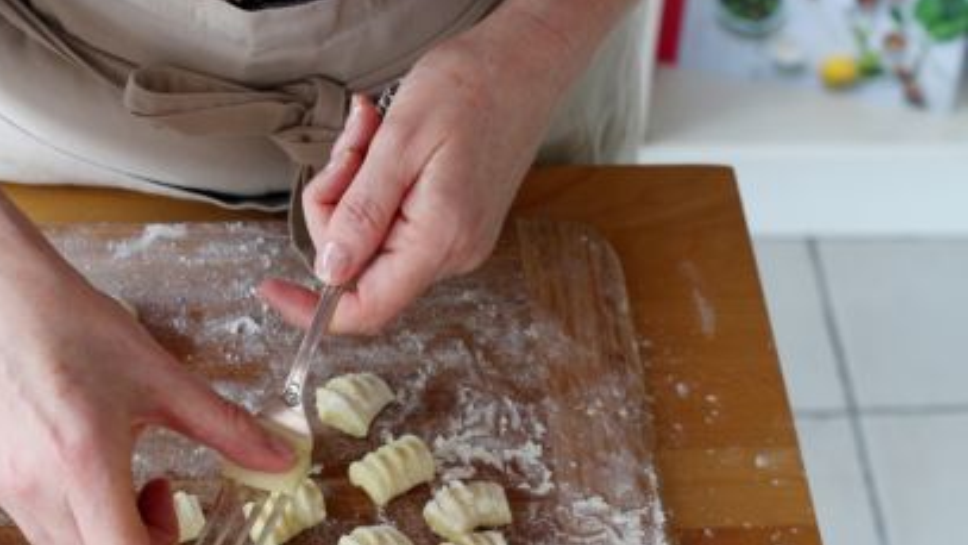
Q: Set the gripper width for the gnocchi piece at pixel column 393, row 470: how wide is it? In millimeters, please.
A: approx. 21 millimeters
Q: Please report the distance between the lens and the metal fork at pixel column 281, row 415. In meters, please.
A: approx. 1.138 meters
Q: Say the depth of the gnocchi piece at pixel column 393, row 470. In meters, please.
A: approx. 1.165 meters
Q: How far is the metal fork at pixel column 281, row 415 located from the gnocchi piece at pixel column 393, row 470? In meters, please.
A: approx. 0.059 meters
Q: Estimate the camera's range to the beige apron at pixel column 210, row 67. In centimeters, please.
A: approx. 122.6 centimeters
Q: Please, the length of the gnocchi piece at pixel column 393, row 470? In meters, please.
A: approx. 0.034 meters
